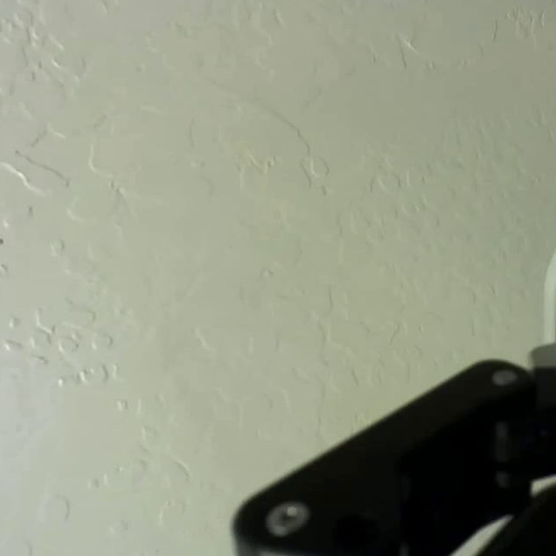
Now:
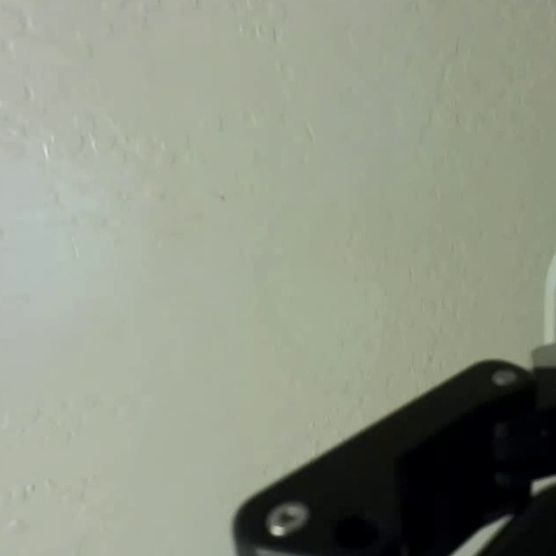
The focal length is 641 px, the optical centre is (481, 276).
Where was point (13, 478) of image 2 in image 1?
out of view
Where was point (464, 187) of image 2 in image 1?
hidden
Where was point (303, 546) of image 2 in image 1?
on the gripper
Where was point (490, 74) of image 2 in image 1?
[375, 308]
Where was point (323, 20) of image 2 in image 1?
[158, 326]
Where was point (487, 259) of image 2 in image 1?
hidden
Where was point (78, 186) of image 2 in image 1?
out of view
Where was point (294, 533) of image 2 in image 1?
on the gripper
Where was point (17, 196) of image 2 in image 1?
out of view
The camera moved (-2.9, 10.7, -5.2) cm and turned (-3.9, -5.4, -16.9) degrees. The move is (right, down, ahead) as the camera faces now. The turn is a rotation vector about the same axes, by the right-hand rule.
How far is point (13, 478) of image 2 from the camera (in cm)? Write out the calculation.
In image 1: out of view, so can't triangulate
Depth ≈ 32.9 cm
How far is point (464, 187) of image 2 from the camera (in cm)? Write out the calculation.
In image 1: hidden, so can't triangulate
Depth ≈ 39.7 cm
